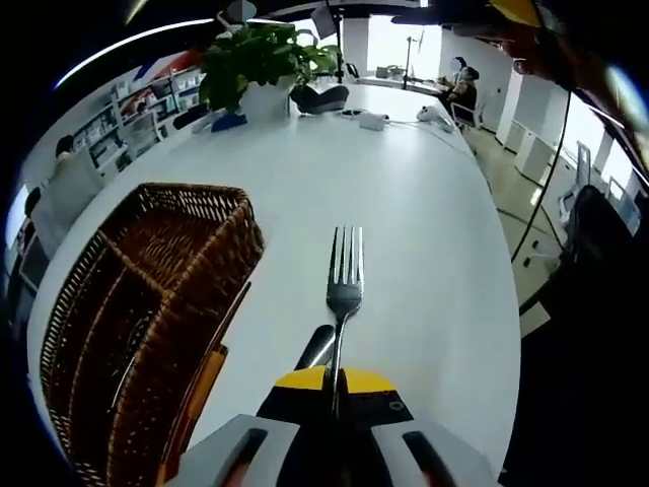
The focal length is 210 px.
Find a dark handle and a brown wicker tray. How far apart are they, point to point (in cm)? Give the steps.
Dark handle: pixel (316, 345), depth ≈ 13.0 cm
Brown wicker tray: pixel (218, 208), depth ≈ 17.7 cm
Gap in the image plane ≈ 14.5 cm
Depth gap = 17.7 - 13.0 = 4.7 cm
Distance = √(gap in the image plane² + depth gap²) = √(14.5² + 4.7²) = 15.2 cm
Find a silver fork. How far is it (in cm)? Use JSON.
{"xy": [345, 279], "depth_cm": 15.5}
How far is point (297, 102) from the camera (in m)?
0.47
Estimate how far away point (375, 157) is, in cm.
29.6
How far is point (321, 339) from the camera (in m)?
0.13
